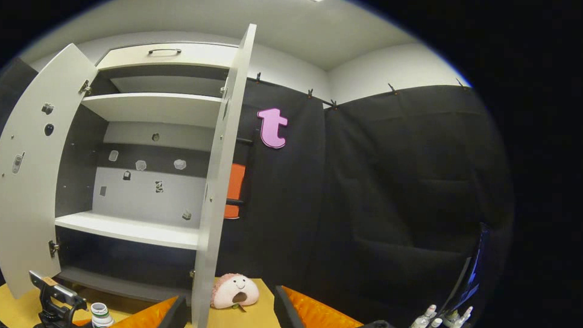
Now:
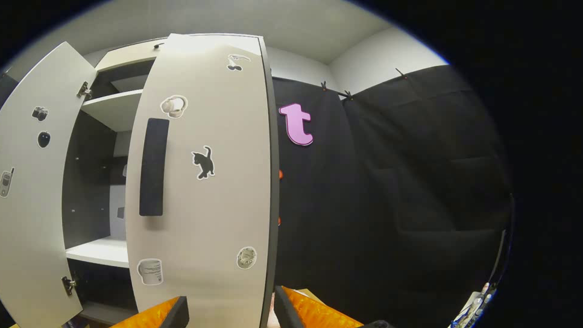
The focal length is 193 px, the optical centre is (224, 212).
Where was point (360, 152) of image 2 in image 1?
[330, 160]
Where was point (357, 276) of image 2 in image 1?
[310, 273]
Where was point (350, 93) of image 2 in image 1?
[336, 103]
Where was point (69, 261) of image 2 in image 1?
[56, 228]
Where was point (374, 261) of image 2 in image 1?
[327, 261]
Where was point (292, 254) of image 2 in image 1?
[248, 244]
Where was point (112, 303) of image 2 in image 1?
[87, 268]
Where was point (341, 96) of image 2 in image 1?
[326, 105]
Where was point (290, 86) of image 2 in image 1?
[275, 91]
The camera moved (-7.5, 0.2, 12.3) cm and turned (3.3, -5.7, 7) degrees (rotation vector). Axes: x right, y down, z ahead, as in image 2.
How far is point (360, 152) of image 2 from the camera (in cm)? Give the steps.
Same point in image 1: (330, 160)
Lens distortion: too large to triangulate
Estimated depth ~ 91.7 cm
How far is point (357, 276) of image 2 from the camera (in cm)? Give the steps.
Same point in image 1: (310, 273)
Lens distortion: too large to triangulate
Estimated depth ~ 90.4 cm
